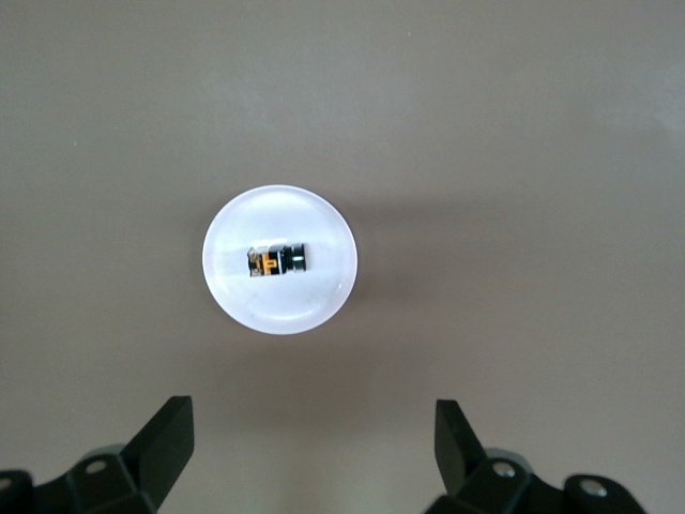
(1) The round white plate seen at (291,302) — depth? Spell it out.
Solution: Fifty-two centimetres.
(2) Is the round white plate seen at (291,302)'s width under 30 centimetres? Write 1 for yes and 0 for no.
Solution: 1
